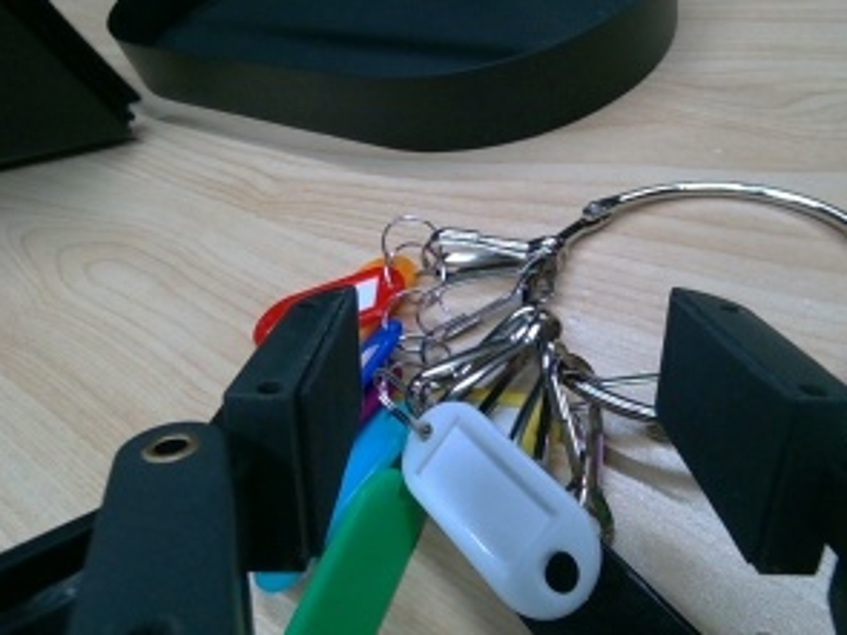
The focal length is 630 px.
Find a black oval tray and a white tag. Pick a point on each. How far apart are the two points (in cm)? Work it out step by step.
Black oval tray: at (400, 58), depth ≈ 27.8 cm
White tag: at (509, 518), depth ≈ 11.1 cm
Offset in the image plane ≈ 15.4 cm
Depth offset = 27.8 - 11.1 = 16.7 cm
Total distance = √(offset in the image plane² + depth offset²) = √(15.4² + 16.7²) = 22.7 cm
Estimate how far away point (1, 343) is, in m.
0.211
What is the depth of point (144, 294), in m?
0.210
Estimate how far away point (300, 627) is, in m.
0.107
